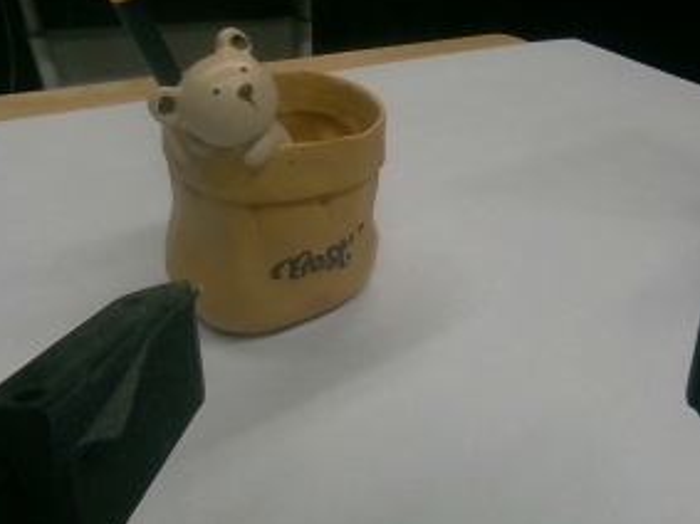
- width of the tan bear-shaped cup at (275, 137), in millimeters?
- Approximately 72 millimeters.
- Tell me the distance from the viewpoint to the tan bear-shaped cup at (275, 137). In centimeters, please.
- It's roughly 16.2 centimeters from the lens.
